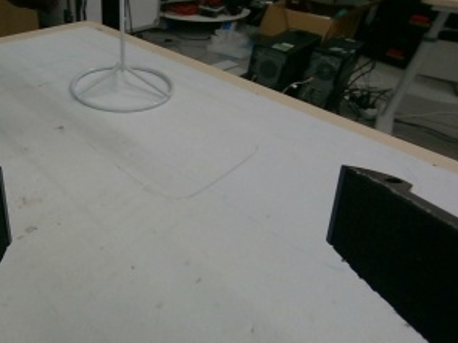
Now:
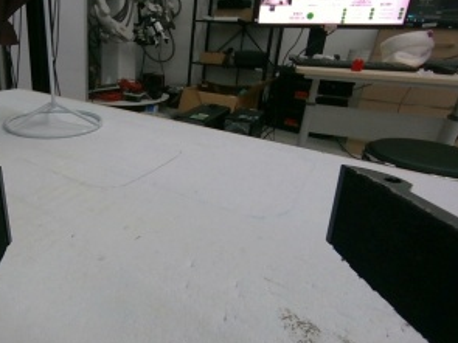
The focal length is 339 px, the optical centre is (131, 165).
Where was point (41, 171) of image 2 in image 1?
[105, 165]
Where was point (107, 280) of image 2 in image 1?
[163, 337]
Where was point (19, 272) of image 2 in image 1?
[80, 310]
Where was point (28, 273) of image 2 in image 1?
[88, 315]
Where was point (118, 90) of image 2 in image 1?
[194, 3]
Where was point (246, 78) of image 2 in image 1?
out of view
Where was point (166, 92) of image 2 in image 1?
[248, 7]
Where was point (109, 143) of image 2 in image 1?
[178, 126]
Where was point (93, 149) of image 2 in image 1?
[161, 134]
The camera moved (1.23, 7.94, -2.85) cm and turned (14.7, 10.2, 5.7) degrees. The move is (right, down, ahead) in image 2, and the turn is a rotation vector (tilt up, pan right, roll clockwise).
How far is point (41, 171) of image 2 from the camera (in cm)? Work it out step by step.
Match in image 1: (105, 165)
Lens distortion: small
Without the rotation = (105, 165) rotated by (-14.7, -10.2, -5.7) degrees = (45, 261)
Shift in y = 261 − 171 = 90 px
Pixels from centre = 261 − 165 = 96 px
Depth = (focal length × move down − pixels from centre × move ahead) / shift = (339 × 7.94 − 96 × (-2.85)) / 90 = (2691.66 − (-273.6)) / 90 = 2965.26 / 90 = 32.9 cm
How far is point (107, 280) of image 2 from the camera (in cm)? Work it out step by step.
Match in image 1: (163, 337)
Lens distortion: small
Without the rotation = (163, 337) rotated by (-14.7, -10.2, -5.7) degrees = (128, 462)
Shift in y = 462 − 280 = 182 px
Pixels from centre = 462 − 165 = 297 px
Depth = (focal length × move down − pixels from centre × move ahead) / shift = (339 × 7.94 − 297 × (-2.85)) / 182 = (2691.66 − (-846.45)) / 182 = 3538.11 / 182 = 19.4 cm
